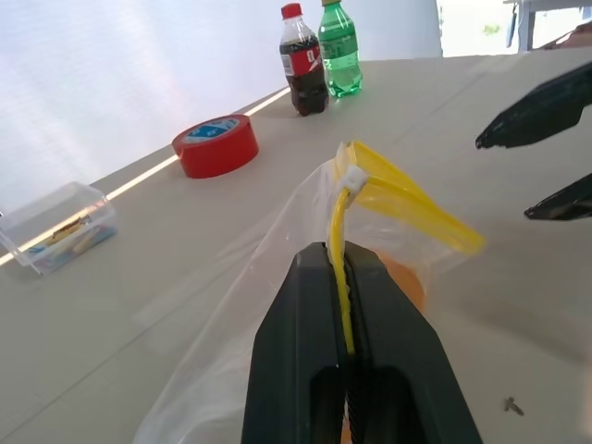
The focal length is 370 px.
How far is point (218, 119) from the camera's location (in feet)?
1.841

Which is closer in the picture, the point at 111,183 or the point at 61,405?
the point at 61,405

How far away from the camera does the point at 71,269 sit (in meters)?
0.385

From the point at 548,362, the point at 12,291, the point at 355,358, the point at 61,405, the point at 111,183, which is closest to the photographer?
the point at 355,358

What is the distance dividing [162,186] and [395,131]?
33.1 centimetres

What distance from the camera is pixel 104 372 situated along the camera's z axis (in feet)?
0.817

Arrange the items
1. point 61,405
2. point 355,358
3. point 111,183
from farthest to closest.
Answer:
1. point 111,183
2. point 61,405
3. point 355,358

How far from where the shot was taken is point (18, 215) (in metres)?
0.434

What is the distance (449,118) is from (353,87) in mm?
229

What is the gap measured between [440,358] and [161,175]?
0.561 meters

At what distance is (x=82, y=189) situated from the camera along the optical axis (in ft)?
1.433

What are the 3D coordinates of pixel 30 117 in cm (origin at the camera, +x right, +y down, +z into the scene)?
(-50.4, -20.5, 68.2)

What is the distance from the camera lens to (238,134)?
499 millimetres

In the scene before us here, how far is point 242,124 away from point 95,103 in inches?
16.69

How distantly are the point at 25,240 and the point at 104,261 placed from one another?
4.29 inches

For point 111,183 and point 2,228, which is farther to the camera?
point 111,183

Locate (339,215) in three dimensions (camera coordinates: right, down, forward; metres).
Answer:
(0.010, -0.002, 0.088)

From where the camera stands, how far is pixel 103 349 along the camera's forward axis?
0.269 metres

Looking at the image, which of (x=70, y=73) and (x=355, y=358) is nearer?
(x=355, y=358)

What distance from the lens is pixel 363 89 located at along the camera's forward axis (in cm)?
65.8

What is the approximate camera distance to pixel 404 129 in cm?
46.2

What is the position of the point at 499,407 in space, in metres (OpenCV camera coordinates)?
(0.092, 0.084, 0.165)

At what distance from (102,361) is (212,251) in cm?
12.7
